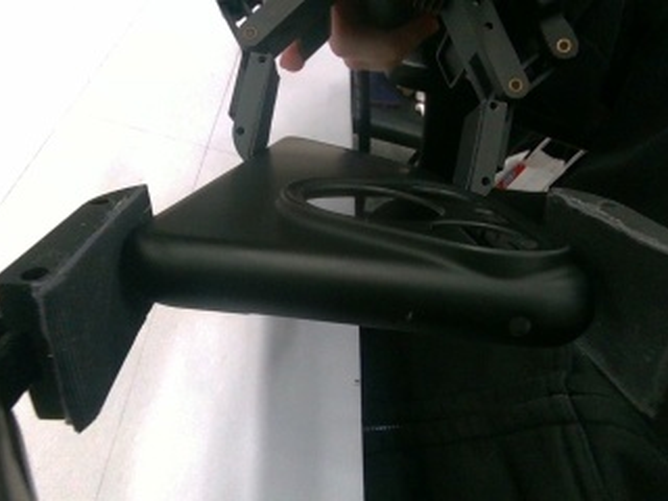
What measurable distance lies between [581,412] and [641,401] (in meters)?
0.137

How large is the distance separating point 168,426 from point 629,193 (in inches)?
10.74

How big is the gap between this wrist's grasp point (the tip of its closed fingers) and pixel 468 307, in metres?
0.042

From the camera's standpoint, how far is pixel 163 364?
0.209 meters

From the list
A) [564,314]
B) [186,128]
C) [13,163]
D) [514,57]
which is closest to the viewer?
[564,314]

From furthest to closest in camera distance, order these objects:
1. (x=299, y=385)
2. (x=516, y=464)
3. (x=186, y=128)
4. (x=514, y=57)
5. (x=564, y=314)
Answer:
1. (x=186, y=128)
2. (x=299, y=385)
3. (x=516, y=464)
4. (x=514, y=57)
5. (x=564, y=314)

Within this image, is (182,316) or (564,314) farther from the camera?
(182,316)

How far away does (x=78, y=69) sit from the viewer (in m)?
0.322

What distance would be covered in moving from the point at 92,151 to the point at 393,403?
0.773ft

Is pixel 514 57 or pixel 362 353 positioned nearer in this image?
pixel 514 57

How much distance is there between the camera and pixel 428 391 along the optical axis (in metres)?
0.246

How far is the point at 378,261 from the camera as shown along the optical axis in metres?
0.076

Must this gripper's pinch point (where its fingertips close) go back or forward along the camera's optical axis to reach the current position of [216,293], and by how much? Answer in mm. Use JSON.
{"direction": "back", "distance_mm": 30}

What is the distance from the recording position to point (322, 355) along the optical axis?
24.1 cm

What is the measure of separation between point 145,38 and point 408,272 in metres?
0.391

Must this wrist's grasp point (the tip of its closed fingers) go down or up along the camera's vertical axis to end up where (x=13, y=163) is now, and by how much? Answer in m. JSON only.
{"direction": "up", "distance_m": 0.045}

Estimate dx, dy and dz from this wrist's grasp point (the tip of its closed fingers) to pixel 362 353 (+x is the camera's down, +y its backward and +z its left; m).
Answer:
(0.063, -0.149, -0.015)

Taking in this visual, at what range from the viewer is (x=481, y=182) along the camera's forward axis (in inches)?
6.37

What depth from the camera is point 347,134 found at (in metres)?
0.382

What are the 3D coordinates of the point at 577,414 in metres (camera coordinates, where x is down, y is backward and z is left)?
(0.069, -0.193, -0.102)

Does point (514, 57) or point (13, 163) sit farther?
point (13, 163)

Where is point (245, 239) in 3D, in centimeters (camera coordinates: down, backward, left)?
(-0.2, -7.9, 1.6)

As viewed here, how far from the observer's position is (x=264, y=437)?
0.669 ft

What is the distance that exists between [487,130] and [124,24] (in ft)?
1.160

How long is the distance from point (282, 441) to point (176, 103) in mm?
255

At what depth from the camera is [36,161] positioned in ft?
0.845

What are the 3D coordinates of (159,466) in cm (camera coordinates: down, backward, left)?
(8.9, -18.2, 7.2)
